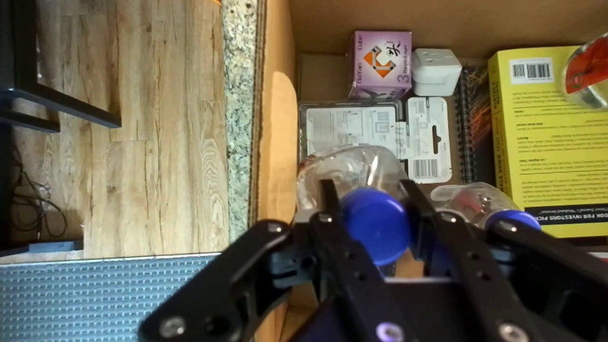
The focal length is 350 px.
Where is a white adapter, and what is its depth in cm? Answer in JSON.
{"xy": [435, 64], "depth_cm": 37.5}
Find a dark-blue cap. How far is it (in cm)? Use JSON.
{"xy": [376, 222], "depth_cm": 14.8}
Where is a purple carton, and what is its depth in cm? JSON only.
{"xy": [381, 48], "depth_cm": 36.9}
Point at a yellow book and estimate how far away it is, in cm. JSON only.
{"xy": [549, 132], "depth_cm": 38.0}
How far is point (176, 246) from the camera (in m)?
1.29
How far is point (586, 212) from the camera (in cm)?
37.0
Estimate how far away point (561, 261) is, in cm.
10.3
